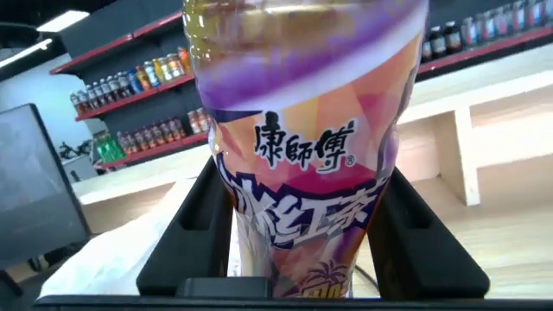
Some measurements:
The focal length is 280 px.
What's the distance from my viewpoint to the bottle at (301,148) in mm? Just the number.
68
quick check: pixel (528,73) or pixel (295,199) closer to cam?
pixel (295,199)
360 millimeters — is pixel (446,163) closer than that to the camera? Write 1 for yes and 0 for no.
0
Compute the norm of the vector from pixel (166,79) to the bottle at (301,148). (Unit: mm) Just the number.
2066
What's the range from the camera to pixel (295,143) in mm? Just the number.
68
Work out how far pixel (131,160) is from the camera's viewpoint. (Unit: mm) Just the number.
2023
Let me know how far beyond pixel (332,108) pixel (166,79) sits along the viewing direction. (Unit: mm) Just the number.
1858
